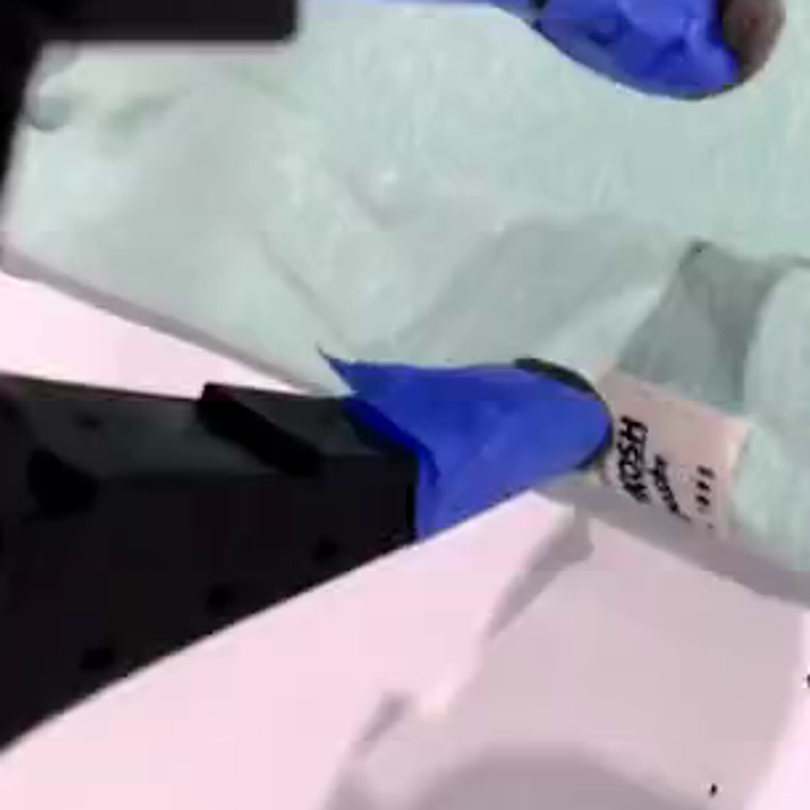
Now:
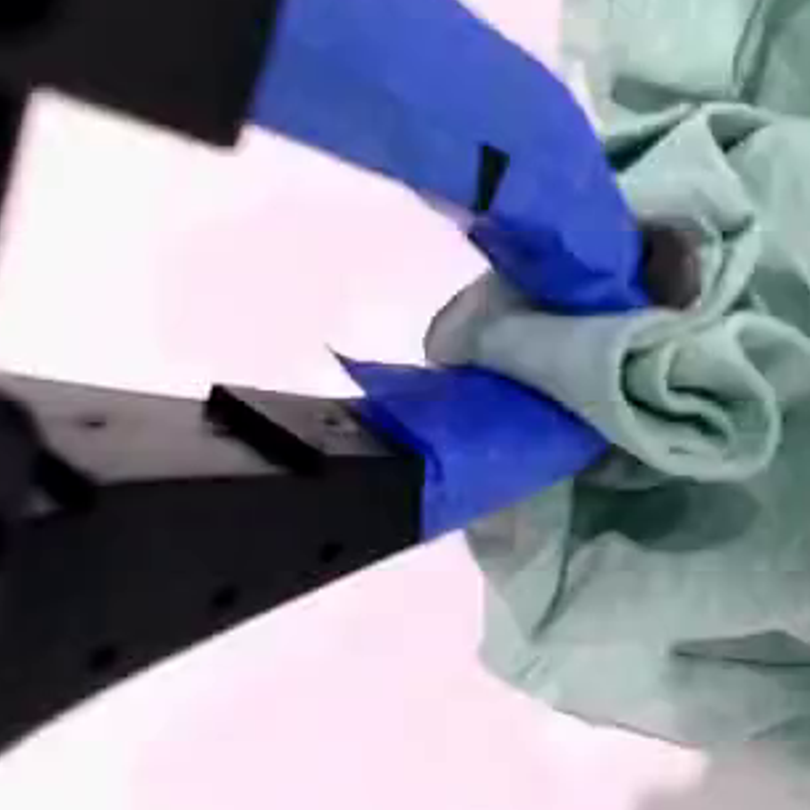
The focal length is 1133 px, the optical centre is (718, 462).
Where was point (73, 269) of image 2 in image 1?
out of view
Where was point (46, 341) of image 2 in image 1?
out of view
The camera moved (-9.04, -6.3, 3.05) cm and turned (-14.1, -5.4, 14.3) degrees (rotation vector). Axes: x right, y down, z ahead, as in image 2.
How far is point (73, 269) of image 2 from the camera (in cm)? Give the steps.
Match in image 1: out of view, so can't triangulate
Estimated depth ≈ 26.1 cm
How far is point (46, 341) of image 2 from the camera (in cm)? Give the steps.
Match in image 1: out of view, so can't triangulate
Estimated depth ≈ 26.9 cm
